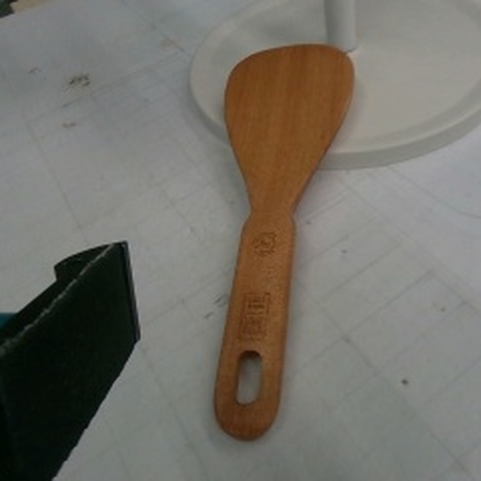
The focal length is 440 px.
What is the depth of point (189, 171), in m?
0.25
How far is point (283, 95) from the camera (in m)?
0.25
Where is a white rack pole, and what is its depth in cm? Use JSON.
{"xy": [341, 23], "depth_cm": 27.1}
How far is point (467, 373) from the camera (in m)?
0.16
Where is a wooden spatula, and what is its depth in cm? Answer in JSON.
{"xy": [287, 95], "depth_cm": 24.6}
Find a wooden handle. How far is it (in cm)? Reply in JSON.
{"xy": [259, 309], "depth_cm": 17.4}
